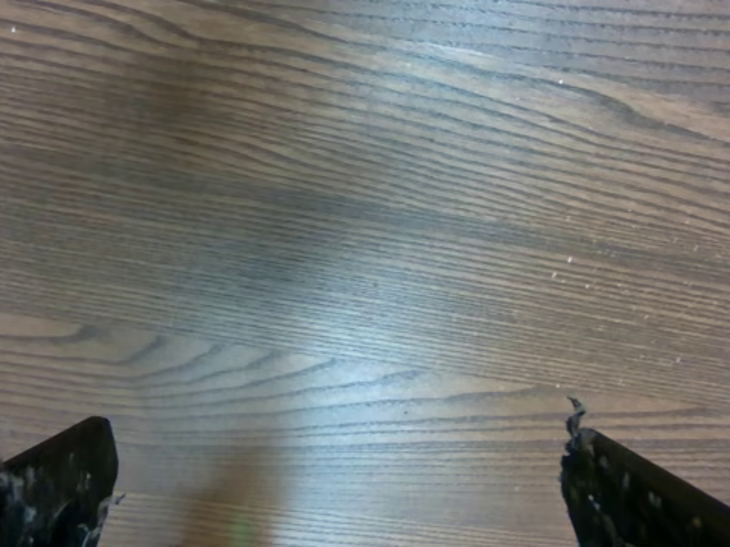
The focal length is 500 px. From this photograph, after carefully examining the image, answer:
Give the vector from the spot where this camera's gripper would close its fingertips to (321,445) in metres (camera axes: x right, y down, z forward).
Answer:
(-0.022, 0.071, 0.205)

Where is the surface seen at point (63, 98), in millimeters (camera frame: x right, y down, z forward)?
(-132, -76, 209)

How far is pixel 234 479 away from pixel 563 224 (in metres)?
0.245

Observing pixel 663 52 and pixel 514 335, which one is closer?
pixel 663 52

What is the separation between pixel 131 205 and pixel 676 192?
263mm

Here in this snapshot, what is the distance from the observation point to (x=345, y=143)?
0.737ft

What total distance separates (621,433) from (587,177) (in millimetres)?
170

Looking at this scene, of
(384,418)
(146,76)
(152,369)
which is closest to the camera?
(146,76)

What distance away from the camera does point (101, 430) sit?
88mm

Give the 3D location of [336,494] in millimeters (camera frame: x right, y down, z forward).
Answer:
(-19, 143, 318)

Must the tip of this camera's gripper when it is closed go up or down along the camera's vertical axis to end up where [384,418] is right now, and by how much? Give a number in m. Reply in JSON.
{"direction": "down", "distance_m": 0.052}

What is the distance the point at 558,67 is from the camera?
0.217 meters

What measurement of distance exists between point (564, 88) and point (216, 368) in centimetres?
22.3

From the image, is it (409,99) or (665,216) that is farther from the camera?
(665,216)

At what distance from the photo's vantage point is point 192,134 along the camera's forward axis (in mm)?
219

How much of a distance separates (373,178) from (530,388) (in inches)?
6.10

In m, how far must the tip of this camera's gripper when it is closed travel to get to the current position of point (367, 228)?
0.158

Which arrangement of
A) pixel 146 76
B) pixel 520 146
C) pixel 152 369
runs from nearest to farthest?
pixel 146 76, pixel 520 146, pixel 152 369

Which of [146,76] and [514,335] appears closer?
[146,76]

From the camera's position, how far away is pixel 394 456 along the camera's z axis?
0.306 meters

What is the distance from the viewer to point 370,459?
0.306m

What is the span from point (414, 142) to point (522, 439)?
19.6 centimetres

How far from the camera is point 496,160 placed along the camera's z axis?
0.233 metres

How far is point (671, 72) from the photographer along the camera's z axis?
22.0 cm

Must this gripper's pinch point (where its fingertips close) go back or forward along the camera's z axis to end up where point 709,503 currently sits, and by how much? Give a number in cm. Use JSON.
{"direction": "back", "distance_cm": 2.9}

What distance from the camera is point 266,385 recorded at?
0.913 feet

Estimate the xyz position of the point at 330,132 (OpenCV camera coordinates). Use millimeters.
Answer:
(-16, -63, 222)
